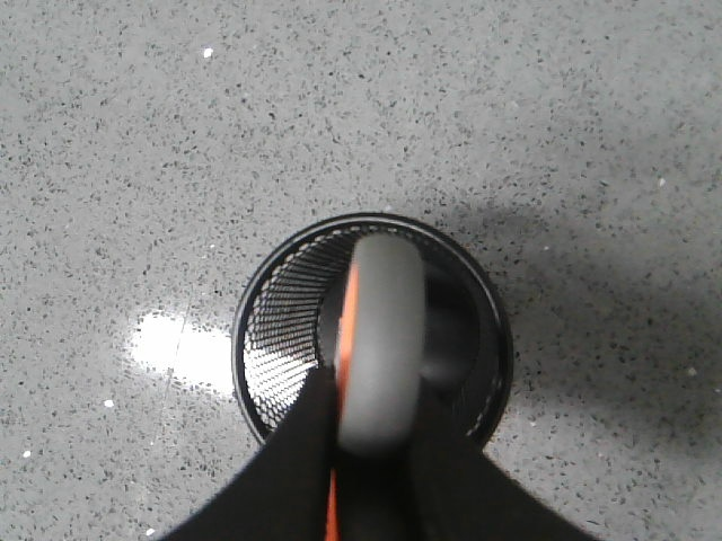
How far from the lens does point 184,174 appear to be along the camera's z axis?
0.947ft

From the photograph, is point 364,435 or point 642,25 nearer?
point 364,435

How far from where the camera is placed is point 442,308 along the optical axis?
0.25m

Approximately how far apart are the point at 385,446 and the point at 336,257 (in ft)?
0.51

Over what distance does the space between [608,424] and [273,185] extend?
0.19 meters

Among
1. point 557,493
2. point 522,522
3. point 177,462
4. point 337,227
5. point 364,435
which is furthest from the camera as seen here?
point 177,462

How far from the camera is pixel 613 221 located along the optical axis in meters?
0.26

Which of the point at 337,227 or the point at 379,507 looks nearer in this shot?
the point at 379,507

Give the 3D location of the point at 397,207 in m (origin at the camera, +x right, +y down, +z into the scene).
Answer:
(0.016, -0.025, 0.271)

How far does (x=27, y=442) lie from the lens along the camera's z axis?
0.29 m

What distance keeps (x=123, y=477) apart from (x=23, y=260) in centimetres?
12.6

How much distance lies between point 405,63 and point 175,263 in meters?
0.15

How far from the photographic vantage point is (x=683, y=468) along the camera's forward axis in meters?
0.24

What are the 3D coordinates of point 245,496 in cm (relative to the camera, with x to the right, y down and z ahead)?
(-1.5, 3.0, 7.1)

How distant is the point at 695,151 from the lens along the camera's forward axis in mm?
254

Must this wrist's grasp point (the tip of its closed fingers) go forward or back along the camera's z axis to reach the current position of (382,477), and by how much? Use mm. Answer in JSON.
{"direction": "back", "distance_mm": 29}

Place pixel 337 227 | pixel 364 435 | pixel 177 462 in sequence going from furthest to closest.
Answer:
pixel 177 462 > pixel 337 227 > pixel 364 435

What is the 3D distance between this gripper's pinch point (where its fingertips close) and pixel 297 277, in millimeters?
114

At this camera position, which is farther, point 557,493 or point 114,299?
point 114,299

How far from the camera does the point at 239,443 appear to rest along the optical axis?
273 mm

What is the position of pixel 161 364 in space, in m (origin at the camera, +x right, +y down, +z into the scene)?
(-0.103, 0.054, 0.282)

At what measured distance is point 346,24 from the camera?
28.3 cm

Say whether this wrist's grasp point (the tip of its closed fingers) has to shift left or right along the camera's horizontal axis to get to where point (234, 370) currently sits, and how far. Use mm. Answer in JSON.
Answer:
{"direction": "left", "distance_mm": 43}

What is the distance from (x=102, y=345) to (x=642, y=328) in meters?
0.26

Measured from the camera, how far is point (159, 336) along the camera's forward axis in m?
0.28

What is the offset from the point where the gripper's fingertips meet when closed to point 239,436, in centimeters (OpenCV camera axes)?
(-6.3, 5.6, 15.6)

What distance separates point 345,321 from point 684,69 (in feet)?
0.77
